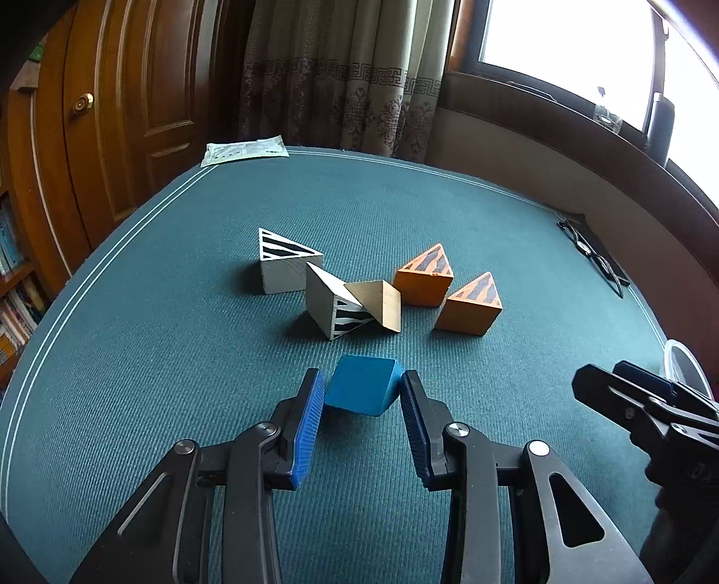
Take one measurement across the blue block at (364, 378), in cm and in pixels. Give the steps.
Physical size ≈ 2.7 cm
Endpoints: (357, 414), (370, 356)
Size in pixels = √((370 − 357)² + (414 − 356)²) = 59 px
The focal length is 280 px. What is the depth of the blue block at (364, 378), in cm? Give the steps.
Distance from the camera = focal length × physical size ÷ size in pixels = 280 × 2.7 ÷ 59 = 12.8 cm
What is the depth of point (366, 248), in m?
0.237
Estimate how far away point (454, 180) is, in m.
0.410
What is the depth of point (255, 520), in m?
0.043
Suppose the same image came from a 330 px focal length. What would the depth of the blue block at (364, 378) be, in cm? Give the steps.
Distance from the camera = focal length × physical size ÷ size in pixels = 330 × 2.7 ÷ 59 = 15.1 cm
